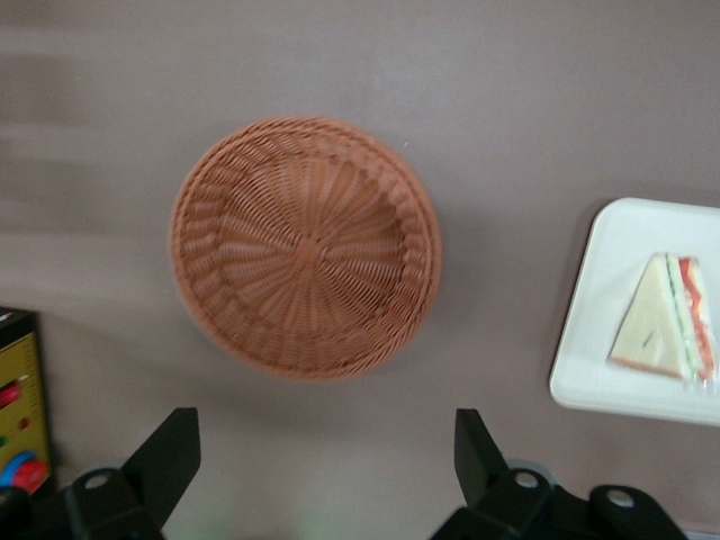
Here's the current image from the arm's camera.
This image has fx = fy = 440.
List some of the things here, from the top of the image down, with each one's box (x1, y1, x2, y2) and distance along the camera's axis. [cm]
- brown wicker basket: [171, 117, 441, 379], 51.0 cm
- white rectangular plate: [550, 198, 720, 425], 49.2 cm
- sandwich wedge: [610, 253, 717, 382], 52.3 cm
- yellow black box: [0, 307, 54, 495], 56.7 cm

